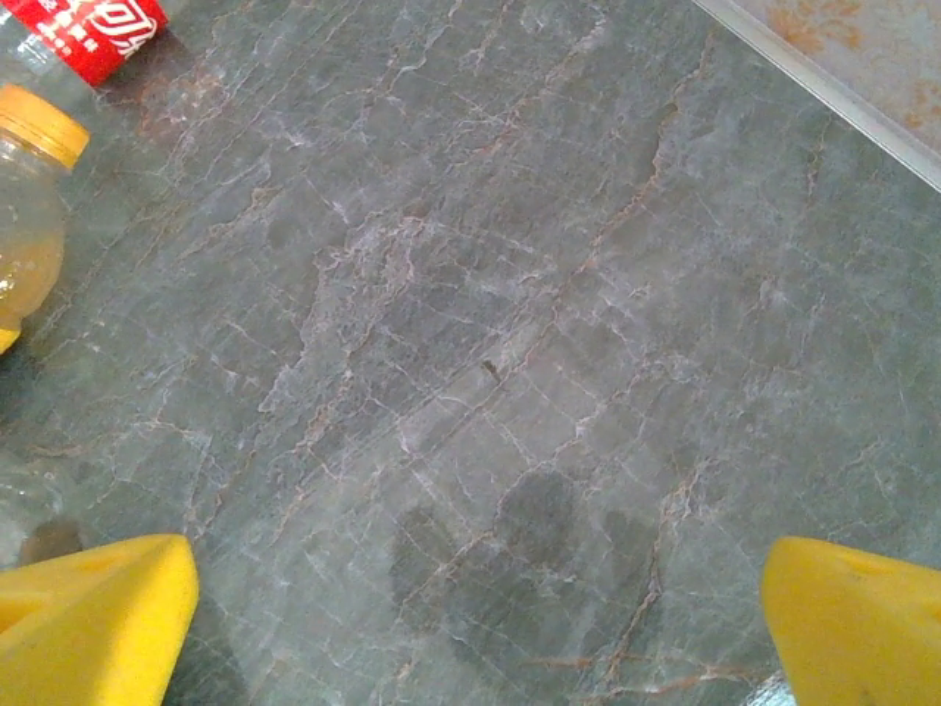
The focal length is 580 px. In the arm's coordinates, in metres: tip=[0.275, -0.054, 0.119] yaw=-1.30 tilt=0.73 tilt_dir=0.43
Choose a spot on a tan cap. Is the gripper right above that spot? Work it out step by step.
Tan cap: pixel (27, 116)
Spot straight below the gripper: (521, 533)
Gap right in the image ~ -0.175 m
Gap up in the image ~ 0.146 m
Image right, in the arm's axes = (cos(yaw), sin(yaw)) = (cos(-1.30), sin(-1.30)) = (0.267, -0.964)
Image up, in the arm's axes = (-sin(yaw), cos(yaw)) = (0.964, 0.267)
Move = gap right * image right + gap up * image up = -0.175 * (0.267, -0.964) + 0.146 * (0.964, 0.267) = (0.094, 0.208) m
New position = tip + move = (0.275, -0.054) + (0.094, 0.208) = (0.369, 0.154) m
Length of the move = sqrt(0.094**2 + 0.208**2) = 0.228 m
Lined up (within 0.02 m)? 0.228 >= 0.02, so no
